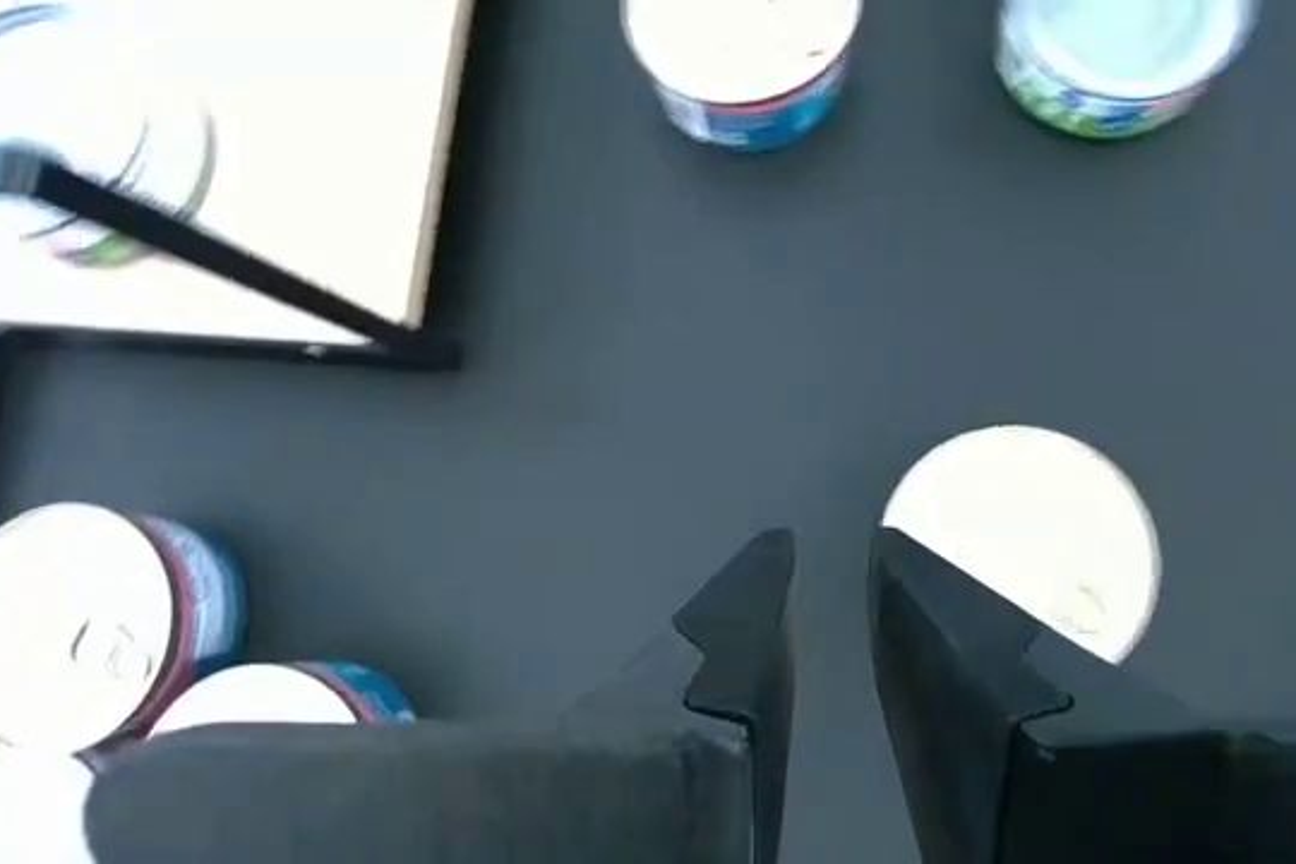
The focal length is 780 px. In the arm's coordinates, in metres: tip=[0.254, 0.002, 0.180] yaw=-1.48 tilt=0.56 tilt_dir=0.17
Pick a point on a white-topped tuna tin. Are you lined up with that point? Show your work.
White-topped tuna tin: at (80, 104)
Going straight down, the gripper lands at: (810, 591)
Gap right in the picture ≈ -0.239 m
Gap up in the picture ≈ 0.157 m
Picture right, in the arm's axes = (cos(yaw), sin(yaw)) = (cos(-1.48), sin(-1.48)) = (0.091, -0.996)
Picture up, in the arm's axes = (-sin(yaw), cos(yaw)) = (0.996, 0.091)
Move = gap right × picture right + gap up × picture up = -0.239 × (0.091, -0.996) + 0.157 × (0.996, 0.091) = (0.135, 0.252) m
Goal = tip + move = (0.254, 0.002) + (0.135, 0.252) = (0.389, 0.254) m
Distance to move = √(0.135² + 0.252²) = 0.286 m
Lined up (within 0.02 m)? 0.286 ≥ 0.02, so no
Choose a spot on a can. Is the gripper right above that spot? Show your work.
Can: at (740, 58)
Going straight down, the gripper lands at: (810, 591)
Gap right in the picture ≈ -0.022 m
Gap up in the picture ≈ 0.187 m
Picture right, in the arm's axes = (cos(yaw), sin(yaw)) = (cos(-1.48), sin(-1.48)) = (0.091, -0.996)
Picture up, in the arm's axes = (-sin(yaw), cos(yaw)) = (0.996, 0.091)
Move = gap right × picture right + gap up × picture up = -0.022 × (0.091, -0.996) + 0.187 × (0.996, 0.091) = (0.184, 0.039) m
Goal = tip + move = (0.254, 0.002) + (0.184, 0.039) = (0.438, 0.041) m
Distance to move = √(0.184² + 0.039²) = 0.188 m
Lined up (within 0.02 m)? 0.188 ≥ 0.02, so no
